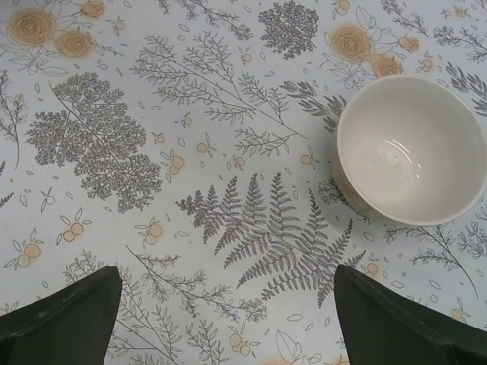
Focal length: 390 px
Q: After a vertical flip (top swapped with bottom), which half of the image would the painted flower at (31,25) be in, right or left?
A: left
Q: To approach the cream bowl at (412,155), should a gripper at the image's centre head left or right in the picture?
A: right
